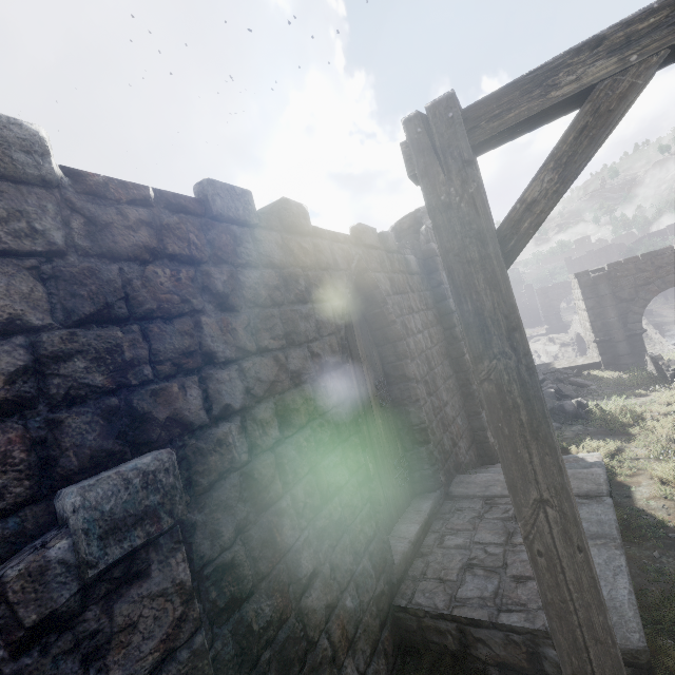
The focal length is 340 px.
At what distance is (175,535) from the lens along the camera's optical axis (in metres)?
1.83

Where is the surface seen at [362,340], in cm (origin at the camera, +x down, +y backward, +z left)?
(4, -547, -40)

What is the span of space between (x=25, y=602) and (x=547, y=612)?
240 cm

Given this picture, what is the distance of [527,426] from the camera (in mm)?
1707

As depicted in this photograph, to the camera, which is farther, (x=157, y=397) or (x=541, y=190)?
(x=157, y=397)

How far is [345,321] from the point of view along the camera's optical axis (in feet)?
15.0

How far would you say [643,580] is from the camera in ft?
13.7

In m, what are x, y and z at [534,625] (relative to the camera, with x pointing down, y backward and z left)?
(2.83, -3.31, -1.93)

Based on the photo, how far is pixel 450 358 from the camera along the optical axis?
26.9 ft

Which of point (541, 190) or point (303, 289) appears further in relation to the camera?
point (303, 289)

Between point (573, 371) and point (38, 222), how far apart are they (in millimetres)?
22962

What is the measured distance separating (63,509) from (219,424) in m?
1.10

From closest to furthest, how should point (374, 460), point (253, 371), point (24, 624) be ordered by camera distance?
point (24, 624), point (253, 371), point (374, 460)

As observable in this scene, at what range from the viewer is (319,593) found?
302 centimetres

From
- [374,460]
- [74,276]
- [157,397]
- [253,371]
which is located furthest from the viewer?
[374,460]

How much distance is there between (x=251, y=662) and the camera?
2.29 metres

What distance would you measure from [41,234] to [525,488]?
294 centimetres

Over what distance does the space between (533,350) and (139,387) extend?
4752cm

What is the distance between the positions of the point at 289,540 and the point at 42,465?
6.37 ft

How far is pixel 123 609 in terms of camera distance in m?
1.58

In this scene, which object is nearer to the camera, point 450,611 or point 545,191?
point 545,191

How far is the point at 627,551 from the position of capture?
15.4ft

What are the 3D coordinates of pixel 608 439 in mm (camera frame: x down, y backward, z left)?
(2405, -7977, -6394)
